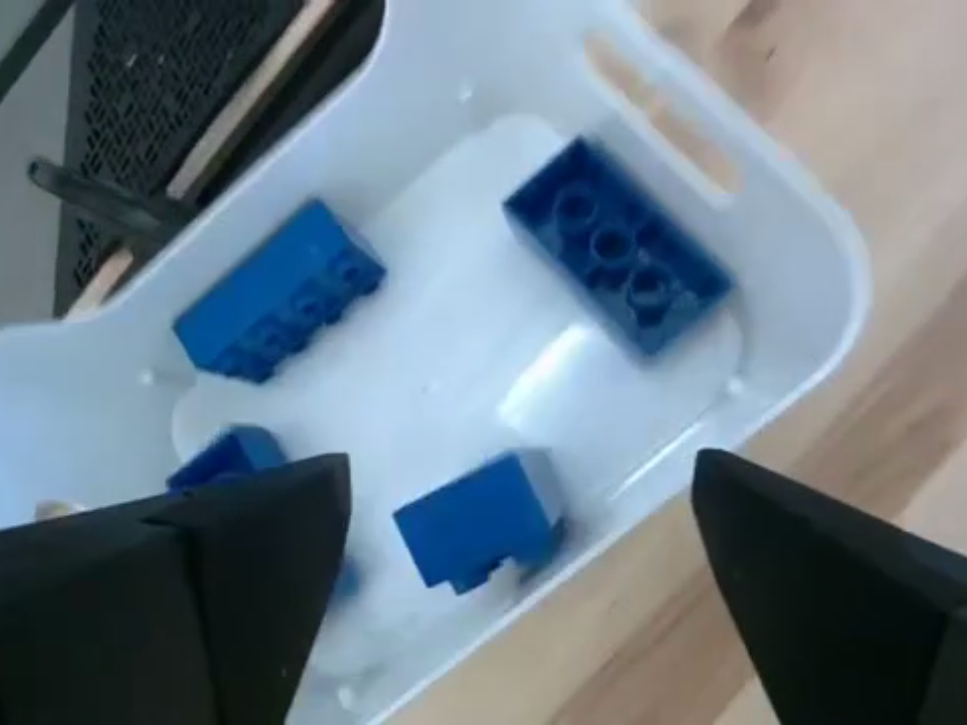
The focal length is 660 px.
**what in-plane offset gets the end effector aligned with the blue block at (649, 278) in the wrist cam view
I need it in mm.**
Right: 41mm, then up: 17mm.

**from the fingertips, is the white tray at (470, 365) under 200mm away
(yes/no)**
Yes.

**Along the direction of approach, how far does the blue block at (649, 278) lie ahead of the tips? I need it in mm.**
Roughly 81mm.

